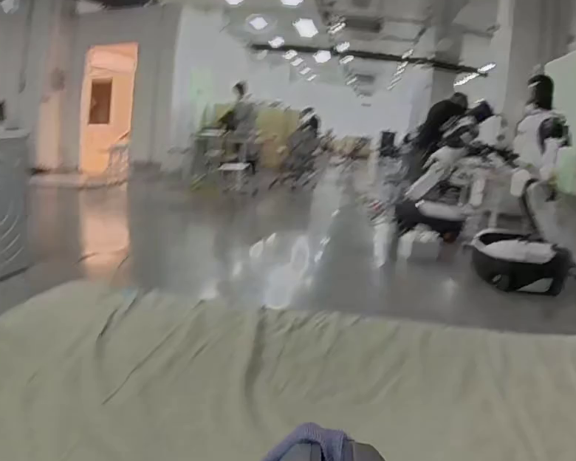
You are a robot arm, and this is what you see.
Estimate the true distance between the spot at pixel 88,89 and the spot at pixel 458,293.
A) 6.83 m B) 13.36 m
A
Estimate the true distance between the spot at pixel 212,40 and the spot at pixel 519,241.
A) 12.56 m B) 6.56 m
B
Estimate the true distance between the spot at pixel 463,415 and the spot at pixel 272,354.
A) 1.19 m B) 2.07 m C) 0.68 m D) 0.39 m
D
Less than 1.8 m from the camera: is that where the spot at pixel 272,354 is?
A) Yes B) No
A
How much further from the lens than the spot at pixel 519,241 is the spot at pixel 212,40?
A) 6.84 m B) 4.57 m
B
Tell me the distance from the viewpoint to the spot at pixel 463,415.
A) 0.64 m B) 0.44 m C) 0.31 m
A
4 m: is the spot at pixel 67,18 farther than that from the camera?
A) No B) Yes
B
